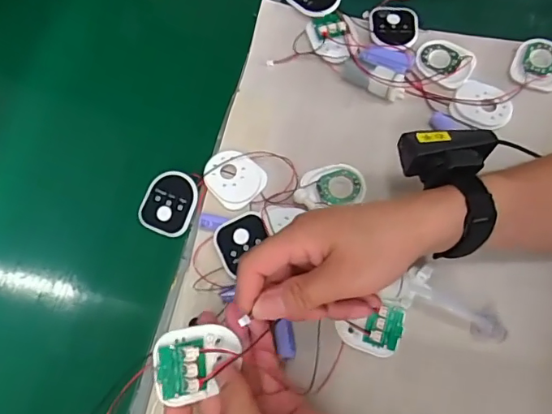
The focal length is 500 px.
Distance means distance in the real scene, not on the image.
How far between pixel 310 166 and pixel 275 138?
45 mm

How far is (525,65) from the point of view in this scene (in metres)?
0.483

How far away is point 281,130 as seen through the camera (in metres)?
0.486

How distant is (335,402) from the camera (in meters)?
0.390

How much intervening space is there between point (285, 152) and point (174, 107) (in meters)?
0.551

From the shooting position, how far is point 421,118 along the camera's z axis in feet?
1.568

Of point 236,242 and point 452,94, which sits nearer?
point 236,242

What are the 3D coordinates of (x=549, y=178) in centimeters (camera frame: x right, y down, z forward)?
(20.2, -2.1, 35.5)

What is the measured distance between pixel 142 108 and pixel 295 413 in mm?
744

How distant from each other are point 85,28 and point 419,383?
2.439 ft

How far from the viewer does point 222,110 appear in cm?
99.4

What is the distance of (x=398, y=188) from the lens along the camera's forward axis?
18.14 inches

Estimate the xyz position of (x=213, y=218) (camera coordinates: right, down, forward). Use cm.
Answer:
(-5.6, 1.0, 44.4)

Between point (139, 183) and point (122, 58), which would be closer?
point (122, 58)

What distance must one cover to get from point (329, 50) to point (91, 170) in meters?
0.607

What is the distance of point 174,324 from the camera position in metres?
0.430

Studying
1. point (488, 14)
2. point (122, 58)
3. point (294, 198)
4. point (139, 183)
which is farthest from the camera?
point (139, 183)

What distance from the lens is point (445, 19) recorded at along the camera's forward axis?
0.515 metres

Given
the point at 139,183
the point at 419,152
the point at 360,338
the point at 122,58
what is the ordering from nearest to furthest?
1. the point at 419,152
2. the point at 360,338
3. the point at 122,58
4. the point at 139,183

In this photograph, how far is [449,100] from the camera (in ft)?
1.577

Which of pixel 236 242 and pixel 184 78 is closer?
pixel 236 242

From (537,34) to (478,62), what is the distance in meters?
0.074

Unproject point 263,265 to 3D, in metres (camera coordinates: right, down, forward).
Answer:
(-0.008, 0.037, 0.319)
